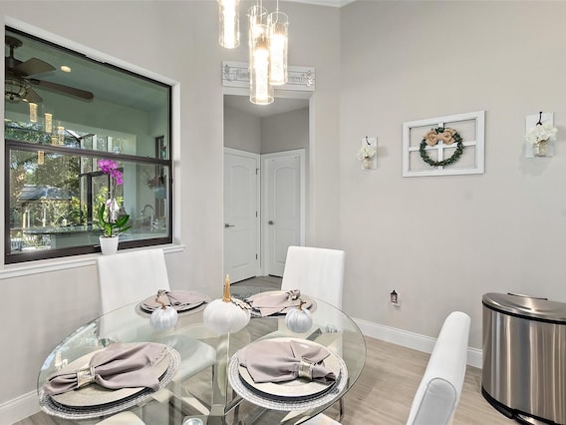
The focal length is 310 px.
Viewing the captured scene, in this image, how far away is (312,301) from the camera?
1830 millimetres

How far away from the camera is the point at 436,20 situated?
277cm

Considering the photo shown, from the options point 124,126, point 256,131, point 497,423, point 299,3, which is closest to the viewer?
point 497,423

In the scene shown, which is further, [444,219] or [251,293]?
[444,219]

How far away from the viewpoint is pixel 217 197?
3052 millimetres

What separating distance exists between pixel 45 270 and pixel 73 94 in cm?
127

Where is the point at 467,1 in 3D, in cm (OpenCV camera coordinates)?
(155, -177, 261)

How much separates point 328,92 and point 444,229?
181 centimetres

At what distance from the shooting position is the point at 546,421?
6.19ft

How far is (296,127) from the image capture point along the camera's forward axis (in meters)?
4.86

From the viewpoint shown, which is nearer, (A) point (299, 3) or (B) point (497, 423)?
(B) point (497, 423)

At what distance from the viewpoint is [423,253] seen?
2866mm

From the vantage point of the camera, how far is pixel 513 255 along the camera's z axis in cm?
245

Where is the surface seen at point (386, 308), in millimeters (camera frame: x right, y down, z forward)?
(1021, 955, 3078)

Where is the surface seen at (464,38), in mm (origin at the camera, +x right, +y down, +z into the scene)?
(1535, -1469, 2632)

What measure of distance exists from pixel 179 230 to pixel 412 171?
87.5 inches

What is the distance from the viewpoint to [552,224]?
229 centimetres

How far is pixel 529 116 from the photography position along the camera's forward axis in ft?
7.68

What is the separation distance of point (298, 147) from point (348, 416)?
147 inches

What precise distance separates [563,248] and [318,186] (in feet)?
6.59

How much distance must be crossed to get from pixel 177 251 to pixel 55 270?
3.07ft

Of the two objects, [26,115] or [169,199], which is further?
[169,199]

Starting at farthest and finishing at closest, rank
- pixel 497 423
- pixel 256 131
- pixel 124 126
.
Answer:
pixel 256 131 > pixel 124 126 > pixel 497 423
